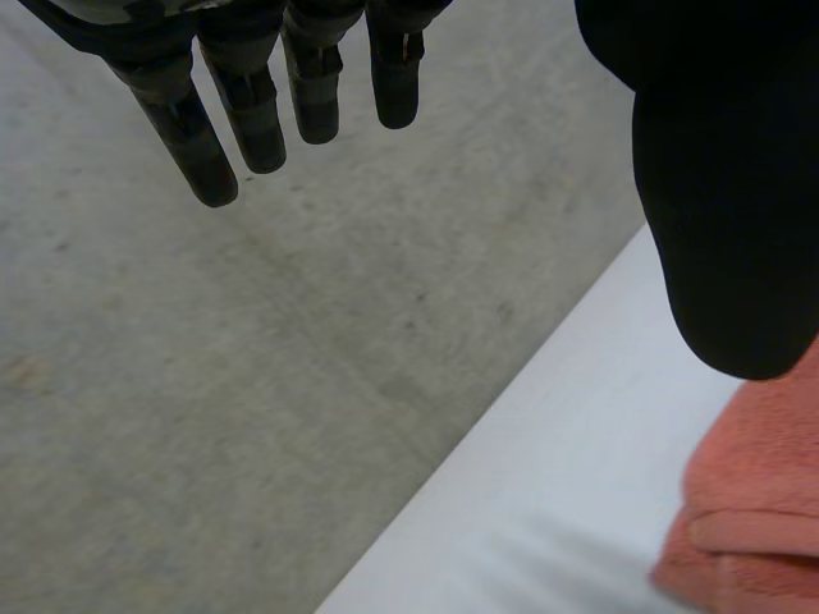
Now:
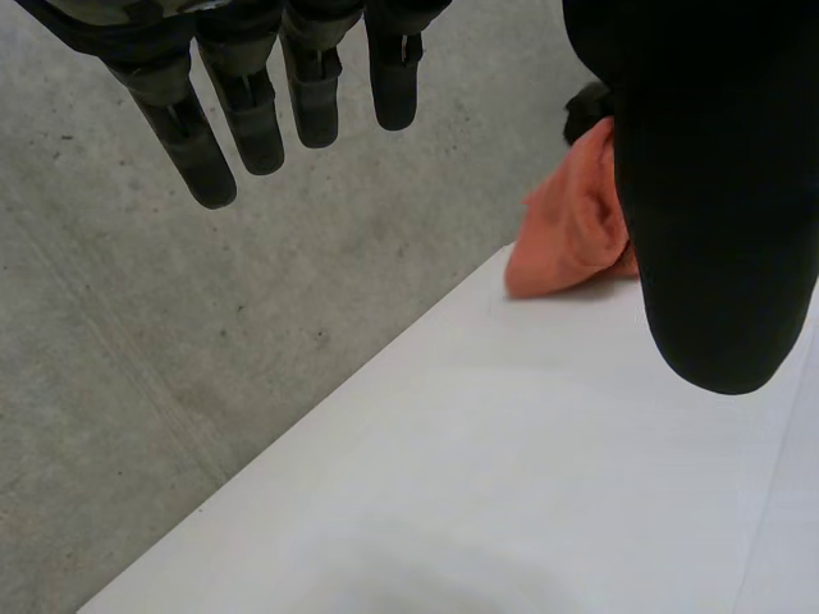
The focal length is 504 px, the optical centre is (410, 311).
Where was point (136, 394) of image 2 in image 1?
[346, 392]
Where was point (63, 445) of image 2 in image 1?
[298, 444]
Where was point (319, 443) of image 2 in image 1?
[522, 416]
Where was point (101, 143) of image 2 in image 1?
[274, 176]
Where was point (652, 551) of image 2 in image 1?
out of view
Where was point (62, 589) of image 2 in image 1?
[322, 566]
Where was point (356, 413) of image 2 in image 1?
[555, 381]
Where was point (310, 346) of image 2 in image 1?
[494, 321]
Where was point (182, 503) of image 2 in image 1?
[404, 487]
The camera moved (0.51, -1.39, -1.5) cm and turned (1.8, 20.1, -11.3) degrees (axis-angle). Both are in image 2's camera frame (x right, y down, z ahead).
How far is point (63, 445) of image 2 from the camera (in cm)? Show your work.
Same point in image 1: (298, 444)
Lens distortion: small
Corrected for the turn = (298, 444) rotated by (-1.8, -20.1, 11.3) degrees = (54, 437)
Shift in x = 54 - 63 = -9 px, too small to triangulate
Depth by eye ≈ 51.4 cm
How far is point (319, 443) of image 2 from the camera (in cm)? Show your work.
Same point in image 1: (522, 416)
Lens distortion: small
Corrected for the turn = (522, 416) rotated by (-1.8, -20.1, 11.3) degrees = (320, 434)
Shift in y = 434 - 443 = -9 px, too small to triangulate
Depth by eye ≈ 56.9 cm
